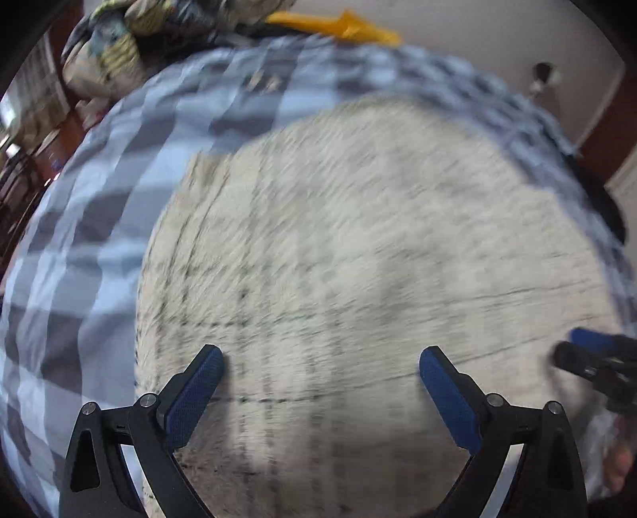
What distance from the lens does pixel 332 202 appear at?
16.4 centimetres

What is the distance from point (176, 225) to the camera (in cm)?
13.8

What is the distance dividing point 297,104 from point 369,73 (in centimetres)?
19.2

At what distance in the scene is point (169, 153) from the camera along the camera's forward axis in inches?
7.94

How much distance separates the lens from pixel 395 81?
0.314 meters

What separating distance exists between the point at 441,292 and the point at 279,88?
1.089ft

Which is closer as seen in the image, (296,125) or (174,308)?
(174,308)

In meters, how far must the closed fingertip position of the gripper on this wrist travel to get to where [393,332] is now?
0.040

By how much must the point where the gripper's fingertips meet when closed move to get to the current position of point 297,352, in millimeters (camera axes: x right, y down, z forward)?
(-13, 5, -9)

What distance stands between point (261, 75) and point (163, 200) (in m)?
0.280

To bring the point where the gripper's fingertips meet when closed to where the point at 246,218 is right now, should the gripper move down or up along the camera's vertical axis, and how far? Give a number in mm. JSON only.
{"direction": "up", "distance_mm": 71}

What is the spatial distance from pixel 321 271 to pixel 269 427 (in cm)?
9.1

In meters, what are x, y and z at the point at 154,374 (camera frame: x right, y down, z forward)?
(-0.090, 0.053, 0.101)

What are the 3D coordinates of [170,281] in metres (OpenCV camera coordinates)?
(-0.088, 0.003, 0.123)

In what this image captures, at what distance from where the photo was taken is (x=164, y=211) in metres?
0.144

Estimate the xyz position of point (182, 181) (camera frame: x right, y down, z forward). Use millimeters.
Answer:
(-107, -72, 156)

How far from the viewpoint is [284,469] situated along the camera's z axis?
9.3cm

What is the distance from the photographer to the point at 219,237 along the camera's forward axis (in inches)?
5.55

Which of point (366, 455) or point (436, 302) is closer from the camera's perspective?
point (366, 455)

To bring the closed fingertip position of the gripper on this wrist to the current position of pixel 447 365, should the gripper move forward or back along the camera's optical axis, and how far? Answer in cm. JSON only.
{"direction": "back", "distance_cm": 4.1}

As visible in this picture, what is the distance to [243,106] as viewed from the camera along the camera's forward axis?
24.4cm

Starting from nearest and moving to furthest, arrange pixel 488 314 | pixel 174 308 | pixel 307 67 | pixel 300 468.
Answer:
1. pixel 300 468
2. pixel 174 308
3. pixel 488 314
4. pixel 307 67

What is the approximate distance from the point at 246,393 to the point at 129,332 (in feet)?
0.322

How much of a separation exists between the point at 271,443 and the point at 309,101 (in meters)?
0.342

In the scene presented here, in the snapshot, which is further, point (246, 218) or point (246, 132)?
point (246, 132)

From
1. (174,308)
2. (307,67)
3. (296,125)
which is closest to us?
(174,308)

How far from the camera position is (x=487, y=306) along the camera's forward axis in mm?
142
